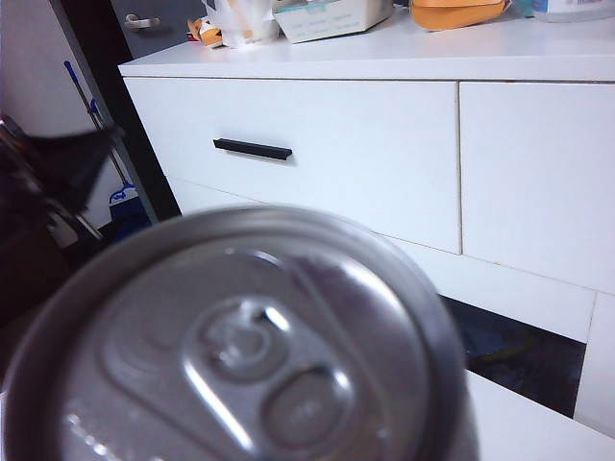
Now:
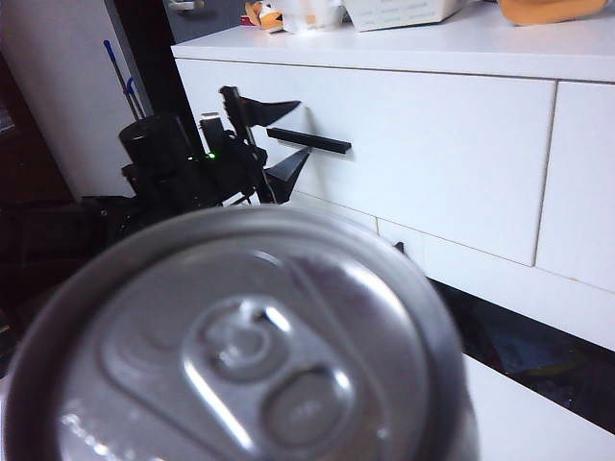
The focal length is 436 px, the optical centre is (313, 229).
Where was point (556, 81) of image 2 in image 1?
[458, 81]
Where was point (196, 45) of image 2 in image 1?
[142, 63]
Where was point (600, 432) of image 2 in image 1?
[533, 406]
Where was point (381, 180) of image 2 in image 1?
[323, 182]
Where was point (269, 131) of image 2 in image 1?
[216, 142]
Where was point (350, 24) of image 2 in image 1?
[283, 37]
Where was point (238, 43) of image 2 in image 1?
[181, 59]
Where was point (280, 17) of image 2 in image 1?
[219, 33]
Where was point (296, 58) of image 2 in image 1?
[233, 71]
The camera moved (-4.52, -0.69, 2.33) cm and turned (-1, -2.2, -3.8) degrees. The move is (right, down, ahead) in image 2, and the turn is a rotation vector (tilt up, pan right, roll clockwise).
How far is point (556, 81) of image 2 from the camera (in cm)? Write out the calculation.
In image 1: (458, 81)
Lens distortion: small
With the camera's turn undone = (458, 81) rotated by (1, 2.2, 3.8) degrees = (488, 81)
Parallax in x = 488 − 556 = -68 px
Pixels from centre = 488 − 313 = 175 px
Depth = (focal length × move right − pixels from centre × move ahead) ÷ parallax = (436 × (-4.52) − 175 × 2.33) ÷ (-68) = (-1970.72 − 407.75) ÷ (-68) = -2378.47 ÷ (-68) = 35.0 cm
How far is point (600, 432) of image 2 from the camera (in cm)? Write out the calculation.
In image 1: (533, 406)
Lens distortion: small
With the camera's turn undone = (533, 406) rotated by (1, 2.2, 3.8) degrees = (540, 415)
Parallax in x = 540 − 600 = -60 px
Pixels from centre = 540 − 313 = 227 px
Depth = (focal length × move right − pixels from centre × move ahead) ÷ parallax = (436 × (-4.52) − 227 × 2.33) ÷ (-60) = (-1970.72 − 528.91) ÷ (-60) = -2499.63 ÷ (-60) = 41.7 cm
